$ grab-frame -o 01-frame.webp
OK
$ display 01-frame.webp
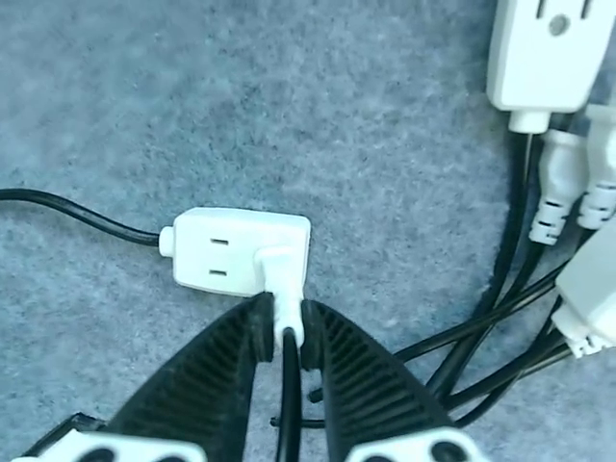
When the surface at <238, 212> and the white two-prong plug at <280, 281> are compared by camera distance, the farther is the surface at <238, 212>.
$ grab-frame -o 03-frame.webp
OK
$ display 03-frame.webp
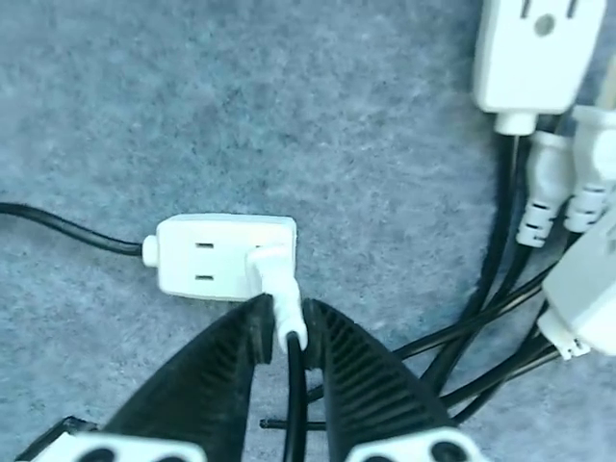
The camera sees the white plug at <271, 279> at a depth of 13.1cm.
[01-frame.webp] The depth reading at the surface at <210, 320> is 18.4cm.
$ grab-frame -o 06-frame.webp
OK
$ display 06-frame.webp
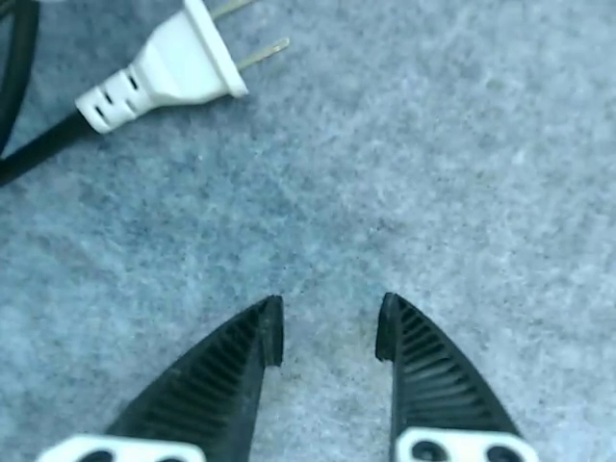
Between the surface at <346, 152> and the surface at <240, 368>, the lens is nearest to the surface at <240, 368>.
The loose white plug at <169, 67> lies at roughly 10.2cm from the camera.
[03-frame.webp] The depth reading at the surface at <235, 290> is 14.5cm.
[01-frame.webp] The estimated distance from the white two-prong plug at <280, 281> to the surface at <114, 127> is 9.1cm.
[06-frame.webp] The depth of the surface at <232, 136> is 11.5cm.
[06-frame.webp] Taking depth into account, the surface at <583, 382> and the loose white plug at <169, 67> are 14.6cm apart.
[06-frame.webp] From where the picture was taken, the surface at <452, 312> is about 12.6cm away.
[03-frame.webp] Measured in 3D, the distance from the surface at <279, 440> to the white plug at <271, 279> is 9.0cm.
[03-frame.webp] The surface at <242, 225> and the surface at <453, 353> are 8.8cm apart.
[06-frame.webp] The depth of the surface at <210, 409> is 8.5cm.
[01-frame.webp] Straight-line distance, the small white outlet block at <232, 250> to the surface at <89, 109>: 7.8cm.
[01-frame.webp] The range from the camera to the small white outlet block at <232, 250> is 15.4cm.
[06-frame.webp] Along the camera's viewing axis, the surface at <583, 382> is 13.3cm out.
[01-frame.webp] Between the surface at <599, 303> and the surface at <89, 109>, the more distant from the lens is the surface at <89, 109>.
